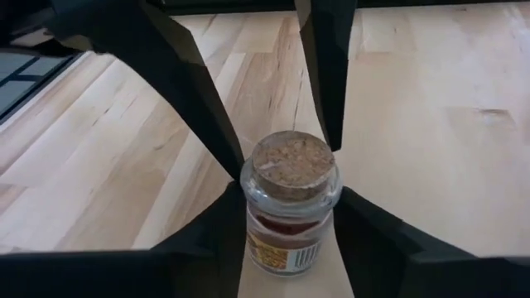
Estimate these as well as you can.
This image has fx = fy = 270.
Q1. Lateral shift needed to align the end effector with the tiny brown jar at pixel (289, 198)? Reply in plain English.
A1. Roughly 0.1 inches to the left for the tiny brown jar at pixel (289, 198).

